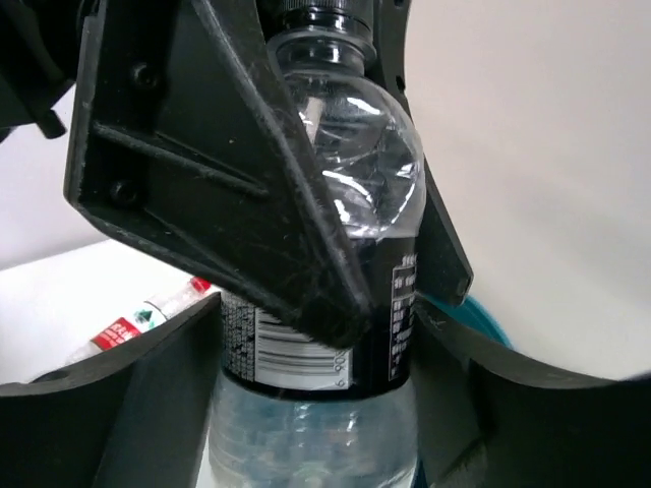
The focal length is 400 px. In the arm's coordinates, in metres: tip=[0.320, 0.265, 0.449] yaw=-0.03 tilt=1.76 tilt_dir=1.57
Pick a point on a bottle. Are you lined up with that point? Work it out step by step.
Bottle: at (308, 414)
Going straight down, the gripper lands at: (313, 298)
Error right in the image ≈ 0.000 m
Error up in the image ≈ -0.051 m
Image right, in the arm's axes = (cos(yaw), sin(yaw)) = (cos(-0.03), sin(-0.03)) = (1.000, -0.030)
Image up, in the arm's axes = (-sin(yaw), cos(yaw)) = (0.030, 1.000)
Move = error right × image right + error up × image up = 0.000 × (1.000, -0.030) + (-0.051) × (0.030, 1.000) = (-0.002, -0.051) m
Target = tip + move = (0.320, 0.265) + (-0.002, -0.051) = (0.318, 0.214) m
Distance to move = √((-0.002)² + (-0.051)²) = 0.051 m
Lined up (within 0.02 m)? 0.051 ≥ 0.02, so no
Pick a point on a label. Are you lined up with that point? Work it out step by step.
Label: at (275, 360)
Going straight down, the gripper lands at: (313, 298)
Error right in the image ≈ -0.011 m
Error up in the image ≈ -0.042 m
Image right, in the arm's axes = (cos(yaw), sin(yaw)) = (cos(-0.03), sin(-0.03)) = (1.000, -0.030)
Image up, in the arm's axes = (-sin(yaw), cos(yaw)) = (0.030, 1.000)
Move = error right × image right + error up × image up = -0.011 × (1.000, -0.030) + (-0.042) × (0.030, 1.000) = (-0.012, -0.042) m
Target = tip + move = (0.320, 0.265) + (-0.012, -0.042) = (0.308, 0.223) m
Distance to move = √((-0.012)² + (-0.042)²) = 0.044 m
Lined up (within 0.02 m)? 0.044 ≥ 0.02, so no
